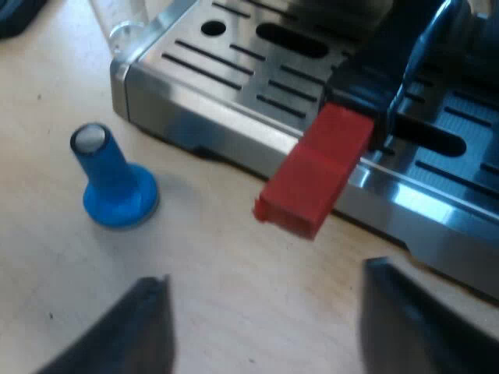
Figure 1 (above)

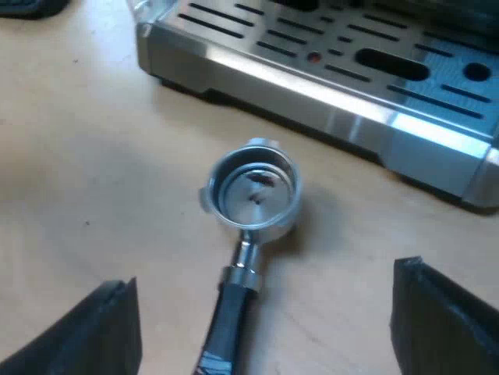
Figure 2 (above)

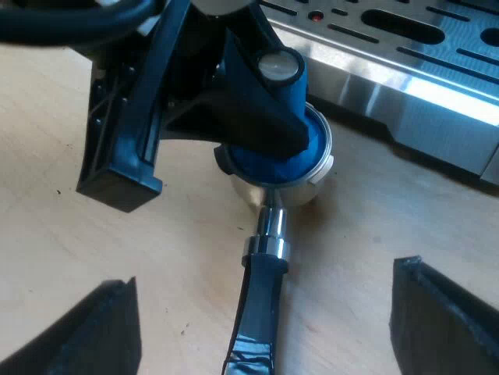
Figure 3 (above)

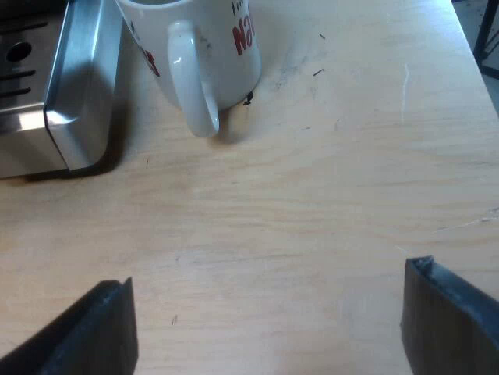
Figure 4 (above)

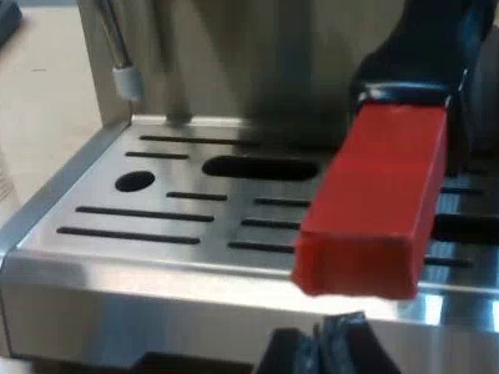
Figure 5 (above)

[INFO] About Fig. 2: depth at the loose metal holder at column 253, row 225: 0.284 m
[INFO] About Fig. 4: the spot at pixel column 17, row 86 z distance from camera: 0.316 m
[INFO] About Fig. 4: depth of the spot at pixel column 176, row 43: 0.274 m
